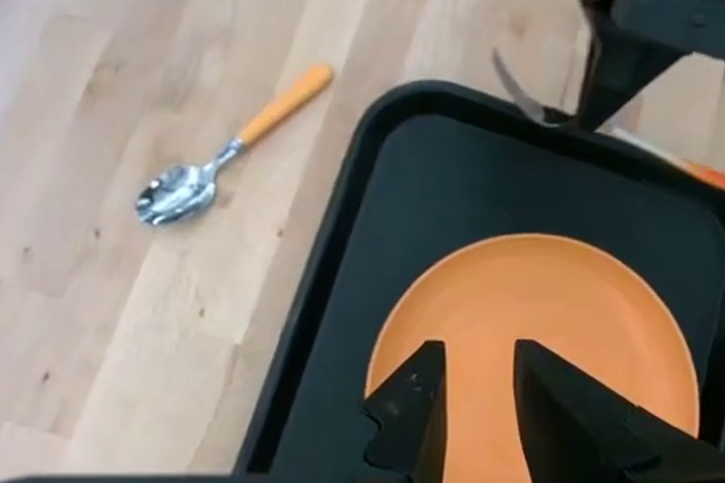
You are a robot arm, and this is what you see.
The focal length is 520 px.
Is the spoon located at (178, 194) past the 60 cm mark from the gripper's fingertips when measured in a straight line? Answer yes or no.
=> no
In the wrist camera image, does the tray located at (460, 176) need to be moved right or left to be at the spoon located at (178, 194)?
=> left
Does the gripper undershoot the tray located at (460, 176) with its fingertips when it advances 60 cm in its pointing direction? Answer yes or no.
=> no
